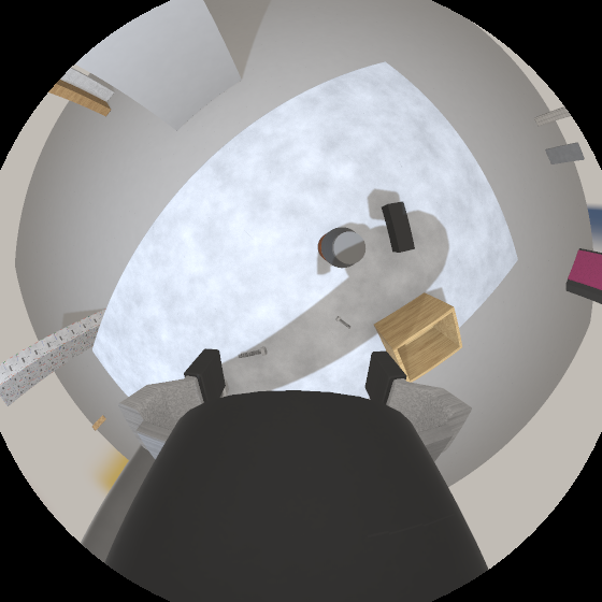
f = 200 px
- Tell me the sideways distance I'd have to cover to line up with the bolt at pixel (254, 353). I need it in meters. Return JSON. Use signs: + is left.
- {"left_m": 0.074}
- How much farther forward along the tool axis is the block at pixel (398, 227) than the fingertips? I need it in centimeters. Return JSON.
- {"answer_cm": 18.9}
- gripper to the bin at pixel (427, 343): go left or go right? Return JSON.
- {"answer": "right"}
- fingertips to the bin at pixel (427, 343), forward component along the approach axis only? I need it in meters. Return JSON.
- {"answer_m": 0.184}
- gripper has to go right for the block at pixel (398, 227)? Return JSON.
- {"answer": true}
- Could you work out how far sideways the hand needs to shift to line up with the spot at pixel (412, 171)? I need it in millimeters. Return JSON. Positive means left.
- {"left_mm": -195}
